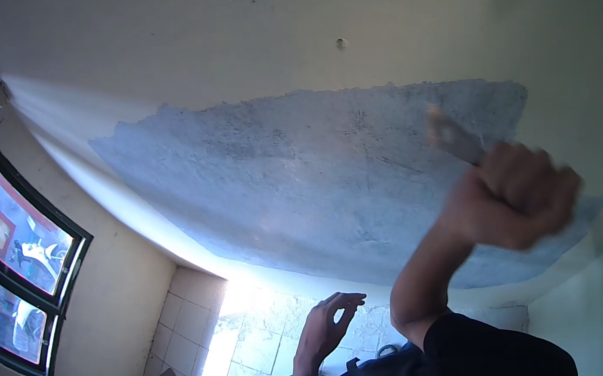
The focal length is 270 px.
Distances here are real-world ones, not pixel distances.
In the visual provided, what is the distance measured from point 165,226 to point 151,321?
4.116 feet

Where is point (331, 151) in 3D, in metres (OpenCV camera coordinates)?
(0.045, -0.056, 0.403)

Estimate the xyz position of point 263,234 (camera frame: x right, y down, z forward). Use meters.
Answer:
(-0.119, 0.146, 0.811)

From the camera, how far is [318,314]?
0.43m

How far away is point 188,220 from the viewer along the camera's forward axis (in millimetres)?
938

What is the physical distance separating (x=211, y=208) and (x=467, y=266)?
0.81m

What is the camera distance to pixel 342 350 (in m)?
1.39

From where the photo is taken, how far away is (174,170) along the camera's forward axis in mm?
609

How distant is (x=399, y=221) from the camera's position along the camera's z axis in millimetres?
534

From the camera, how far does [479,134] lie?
0.946 ft

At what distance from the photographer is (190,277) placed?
80.01 inches

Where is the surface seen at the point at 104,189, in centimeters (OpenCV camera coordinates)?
(-105.0, 3.8, 111.5)

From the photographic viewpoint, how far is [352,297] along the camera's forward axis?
456 millimetres

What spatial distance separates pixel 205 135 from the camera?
0.45m

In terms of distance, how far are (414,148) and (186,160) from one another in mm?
460
